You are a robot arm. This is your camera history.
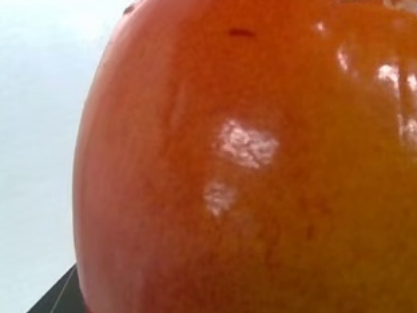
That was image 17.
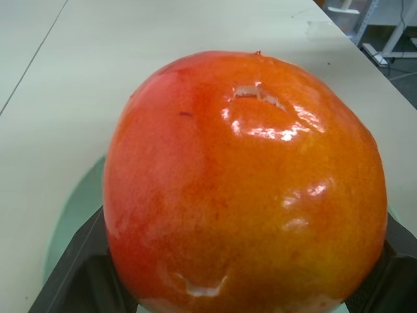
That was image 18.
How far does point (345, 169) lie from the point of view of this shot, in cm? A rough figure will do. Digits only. 5
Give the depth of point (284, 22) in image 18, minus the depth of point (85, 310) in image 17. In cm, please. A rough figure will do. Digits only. 31
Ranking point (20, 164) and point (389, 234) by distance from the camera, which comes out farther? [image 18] point (20, 164)
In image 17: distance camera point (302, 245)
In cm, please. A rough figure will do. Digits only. 5
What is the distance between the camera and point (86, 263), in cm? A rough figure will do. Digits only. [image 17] 7
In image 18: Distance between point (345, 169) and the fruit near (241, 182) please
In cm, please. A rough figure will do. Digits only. 2
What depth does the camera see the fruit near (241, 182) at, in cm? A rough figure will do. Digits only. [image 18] 5
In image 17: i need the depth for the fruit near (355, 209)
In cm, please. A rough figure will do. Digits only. 5
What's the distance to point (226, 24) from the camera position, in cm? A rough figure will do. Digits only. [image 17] 6
